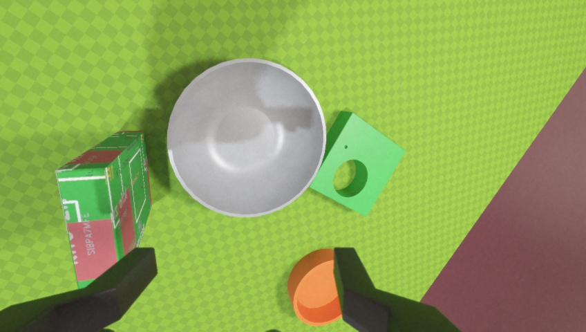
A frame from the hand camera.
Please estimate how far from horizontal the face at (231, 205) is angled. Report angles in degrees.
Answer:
61 deg.
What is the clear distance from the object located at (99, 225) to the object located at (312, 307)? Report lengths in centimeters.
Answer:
18.8 cm.
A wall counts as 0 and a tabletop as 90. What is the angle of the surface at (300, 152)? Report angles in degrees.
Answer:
42 deg.
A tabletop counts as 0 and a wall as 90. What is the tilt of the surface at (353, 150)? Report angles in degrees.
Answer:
0 deg.
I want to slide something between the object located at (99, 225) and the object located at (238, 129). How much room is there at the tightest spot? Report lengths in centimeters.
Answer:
2.2 cm.
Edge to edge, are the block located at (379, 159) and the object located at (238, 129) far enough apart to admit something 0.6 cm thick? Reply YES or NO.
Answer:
YES.
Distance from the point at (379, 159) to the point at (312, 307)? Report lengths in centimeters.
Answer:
22.4 cm.
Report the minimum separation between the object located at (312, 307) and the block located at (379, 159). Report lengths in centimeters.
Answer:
6.1 cm.
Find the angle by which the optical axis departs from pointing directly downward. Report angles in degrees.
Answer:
25 deg.
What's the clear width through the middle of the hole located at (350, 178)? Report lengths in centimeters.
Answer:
4.7 cm.
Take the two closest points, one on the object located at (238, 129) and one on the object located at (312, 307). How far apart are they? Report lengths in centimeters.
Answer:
10.0 cm.
